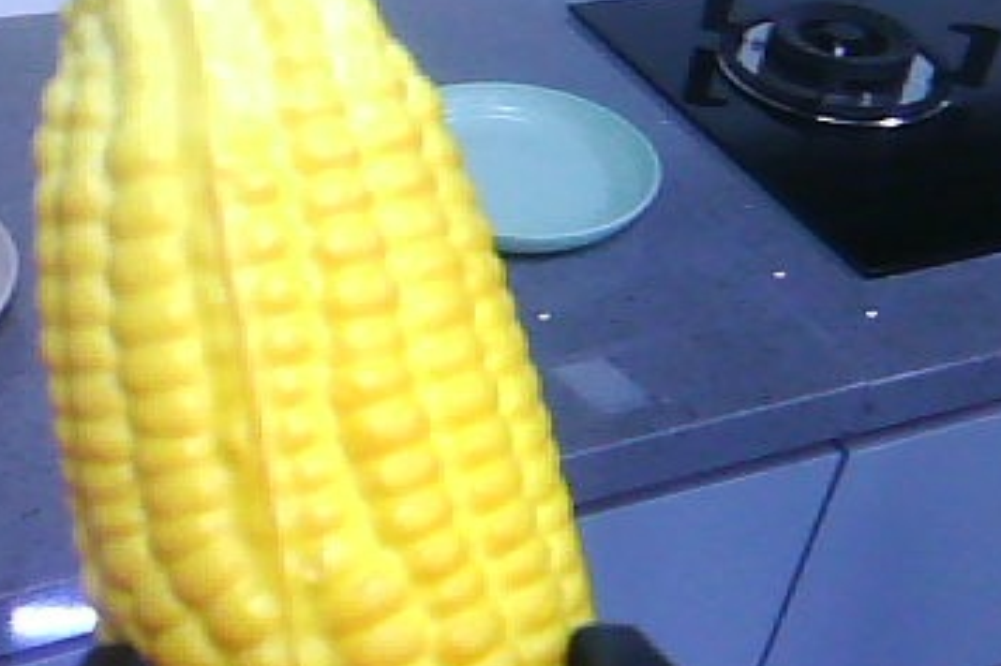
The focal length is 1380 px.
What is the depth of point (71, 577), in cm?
66.4
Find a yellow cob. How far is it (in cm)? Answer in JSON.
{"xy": [324, 515], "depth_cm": 10.7}
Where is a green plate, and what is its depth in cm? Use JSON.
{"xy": [563, 170], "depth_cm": 94.7}
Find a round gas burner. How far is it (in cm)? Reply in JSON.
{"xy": [825, 60], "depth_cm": 102.3}
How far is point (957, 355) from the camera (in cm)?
82.7
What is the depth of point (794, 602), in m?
0.927
